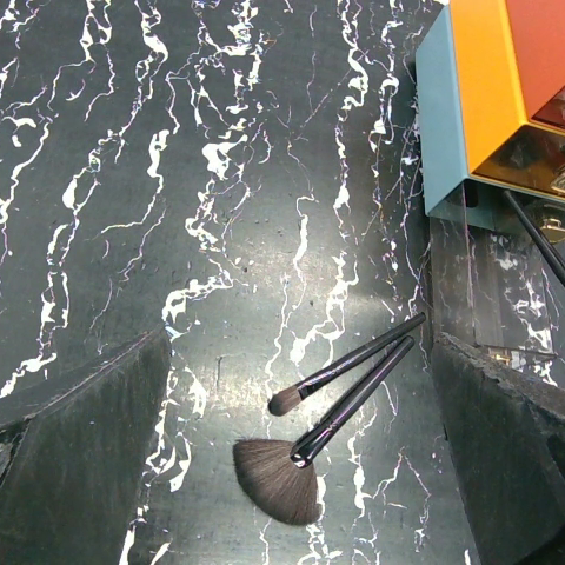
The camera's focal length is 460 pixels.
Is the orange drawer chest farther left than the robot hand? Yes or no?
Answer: no
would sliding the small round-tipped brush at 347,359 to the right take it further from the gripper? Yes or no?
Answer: yes
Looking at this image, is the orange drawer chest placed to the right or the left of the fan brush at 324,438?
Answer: right
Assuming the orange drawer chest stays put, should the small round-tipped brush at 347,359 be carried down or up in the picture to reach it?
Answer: up
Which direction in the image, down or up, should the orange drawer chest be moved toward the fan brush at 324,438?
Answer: down
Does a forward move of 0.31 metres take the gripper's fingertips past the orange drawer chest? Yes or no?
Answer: yes
